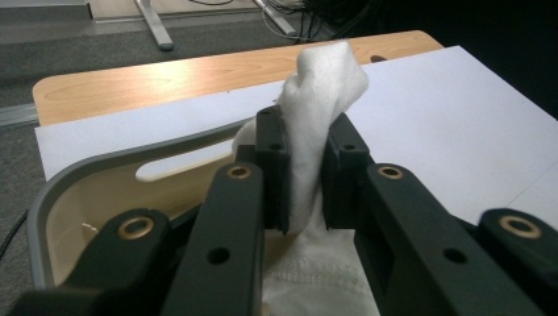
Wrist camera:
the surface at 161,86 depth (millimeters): 372
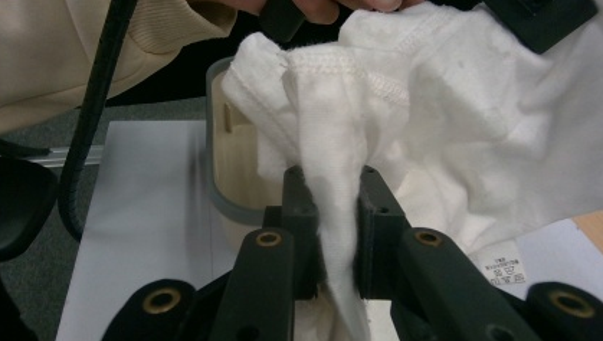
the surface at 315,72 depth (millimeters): 89
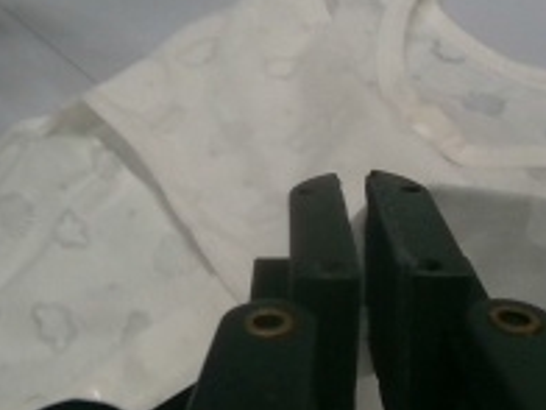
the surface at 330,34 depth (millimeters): 255
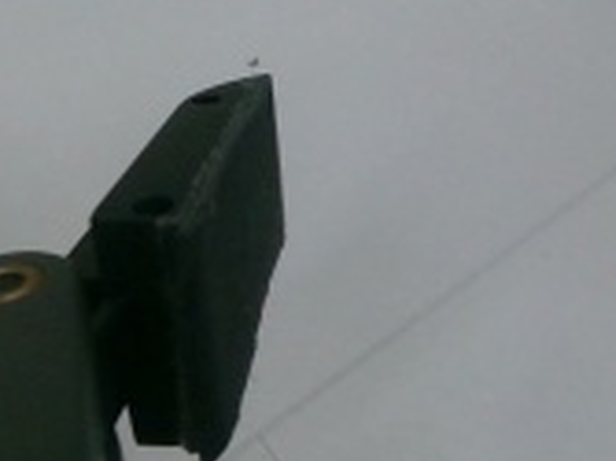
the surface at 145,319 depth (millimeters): 84
